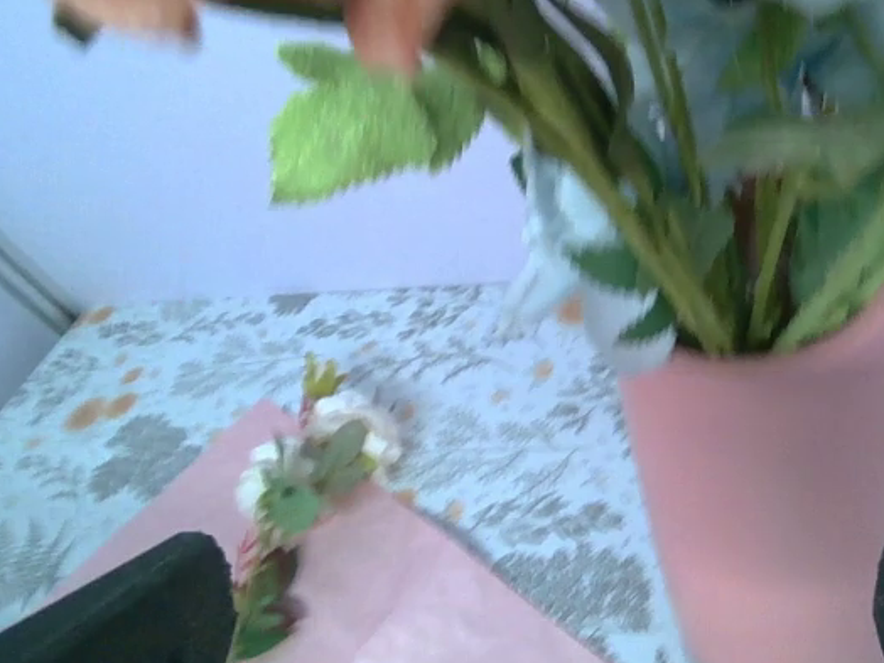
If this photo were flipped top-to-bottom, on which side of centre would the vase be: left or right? Right
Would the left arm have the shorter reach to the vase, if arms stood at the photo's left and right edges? No
